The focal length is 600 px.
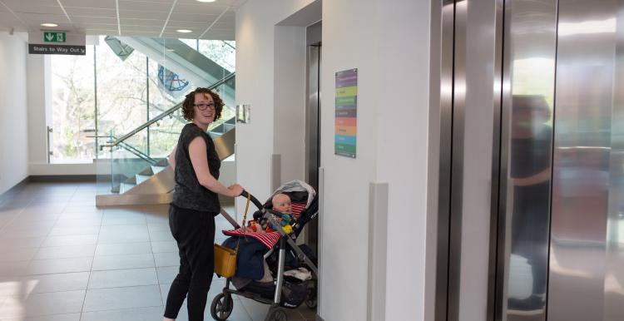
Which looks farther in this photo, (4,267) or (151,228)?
(151,228)

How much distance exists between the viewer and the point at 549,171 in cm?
274

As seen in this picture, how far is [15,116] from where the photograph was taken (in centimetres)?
1262

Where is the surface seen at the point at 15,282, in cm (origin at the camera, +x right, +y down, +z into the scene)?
(-278, 114, 566)

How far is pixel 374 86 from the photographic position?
3531 mm

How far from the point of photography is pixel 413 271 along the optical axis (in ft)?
11.9

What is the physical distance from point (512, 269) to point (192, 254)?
210cm

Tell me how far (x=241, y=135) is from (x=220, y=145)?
11.4 ft

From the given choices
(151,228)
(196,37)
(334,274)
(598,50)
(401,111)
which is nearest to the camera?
(598,50)

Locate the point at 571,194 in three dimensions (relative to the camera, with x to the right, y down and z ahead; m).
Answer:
(1.13, 0.15, 2.63)

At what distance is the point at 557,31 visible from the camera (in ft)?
8.81

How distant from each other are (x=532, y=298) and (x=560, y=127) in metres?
0.82

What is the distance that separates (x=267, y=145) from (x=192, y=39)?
234 inches

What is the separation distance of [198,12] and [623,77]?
6539mm

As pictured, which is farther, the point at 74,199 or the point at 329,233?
the point at 74,199

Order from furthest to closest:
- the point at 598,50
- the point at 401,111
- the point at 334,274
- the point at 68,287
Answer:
the point at 68,287, the point at 334,274, the point at 401,111, the point at 598,50

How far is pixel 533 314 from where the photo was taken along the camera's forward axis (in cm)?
286

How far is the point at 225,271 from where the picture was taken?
4.24 meters

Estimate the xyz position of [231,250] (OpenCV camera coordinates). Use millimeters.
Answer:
(-568, 639, 4262)

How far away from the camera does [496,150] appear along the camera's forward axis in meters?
3.13

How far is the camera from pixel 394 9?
3.46 m

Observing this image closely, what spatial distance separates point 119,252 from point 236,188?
3.35 metres

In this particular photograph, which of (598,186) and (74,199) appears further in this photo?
(74,199)
